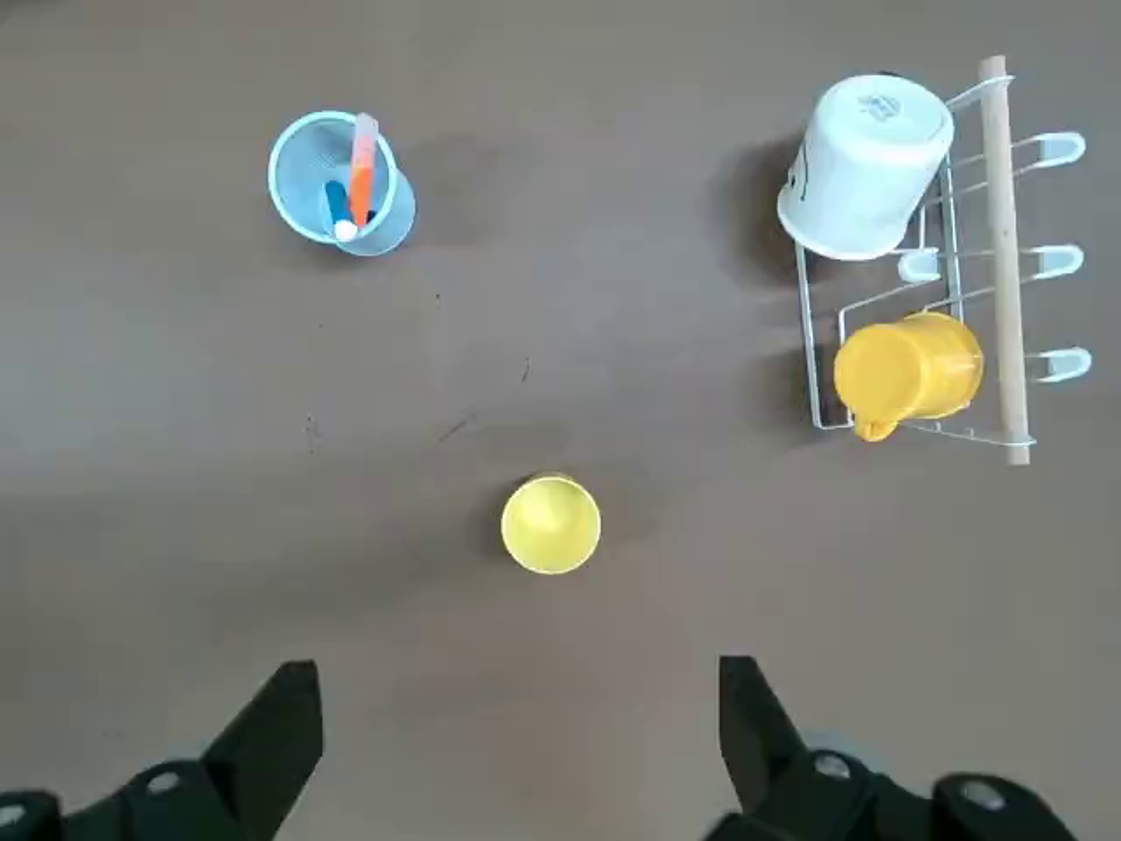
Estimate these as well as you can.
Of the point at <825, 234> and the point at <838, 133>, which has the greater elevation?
point at <838, 133>
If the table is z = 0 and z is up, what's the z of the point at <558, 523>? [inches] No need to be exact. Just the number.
1
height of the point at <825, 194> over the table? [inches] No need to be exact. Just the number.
5
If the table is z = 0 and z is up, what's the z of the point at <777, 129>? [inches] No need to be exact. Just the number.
0
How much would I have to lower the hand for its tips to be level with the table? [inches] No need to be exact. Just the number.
17
